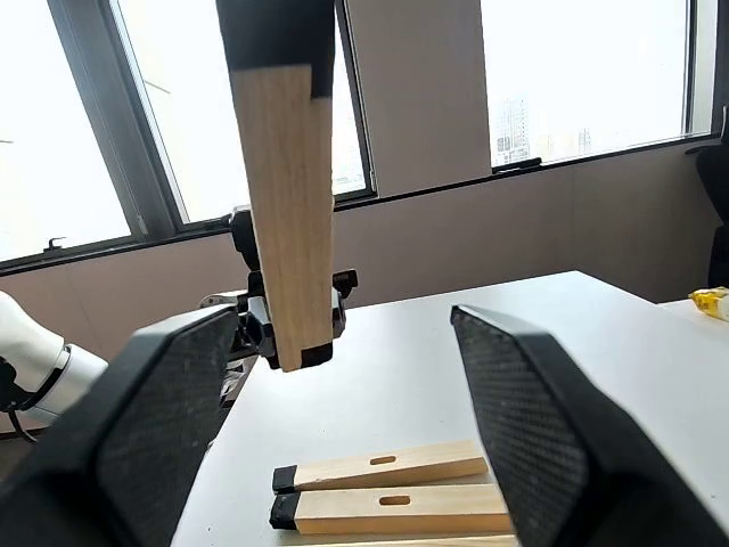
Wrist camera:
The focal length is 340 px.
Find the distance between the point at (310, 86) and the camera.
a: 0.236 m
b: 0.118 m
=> b
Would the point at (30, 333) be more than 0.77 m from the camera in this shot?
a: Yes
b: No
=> b
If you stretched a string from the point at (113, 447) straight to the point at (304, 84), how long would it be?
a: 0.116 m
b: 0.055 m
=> a
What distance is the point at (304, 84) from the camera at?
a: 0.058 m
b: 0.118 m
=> b
